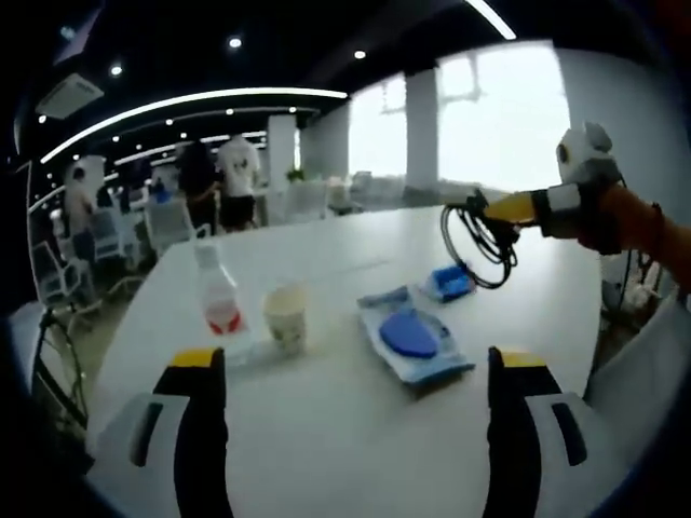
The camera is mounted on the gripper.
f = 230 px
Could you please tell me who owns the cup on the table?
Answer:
I'm sorry, but the photo can't show who owns the cup.
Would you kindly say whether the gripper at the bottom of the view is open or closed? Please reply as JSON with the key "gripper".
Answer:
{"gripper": "open"}
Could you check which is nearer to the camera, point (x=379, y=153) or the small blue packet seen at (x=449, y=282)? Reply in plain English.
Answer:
Of the small blue packet seen at (x=449, y=282) and point (x=379, y=153), the one nearer the lens is the small blue packet seen at (x=449, y=282).
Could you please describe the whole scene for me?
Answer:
The view looks across a white table in a large office-like room with a dark ceiling, strip lights and bright windows. On the table are a clear bottle, a pale cup, a packet with a blue oval lid and a smaller blue item, while a robot arm reaches in from the right near a looped dark cable. Several people and chairs can be seen in the background on the left.
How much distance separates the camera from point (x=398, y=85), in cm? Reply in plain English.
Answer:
Along the camera's viewing axis, point (x=398, y=85) is 292 centimeters out.
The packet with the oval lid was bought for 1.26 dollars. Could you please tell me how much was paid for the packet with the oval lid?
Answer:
The packet with the oval lid was bought for 1.26 dollars.
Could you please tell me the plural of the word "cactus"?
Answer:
The plural of "cactus" is "cacti", though "cactuses" is also accepted.
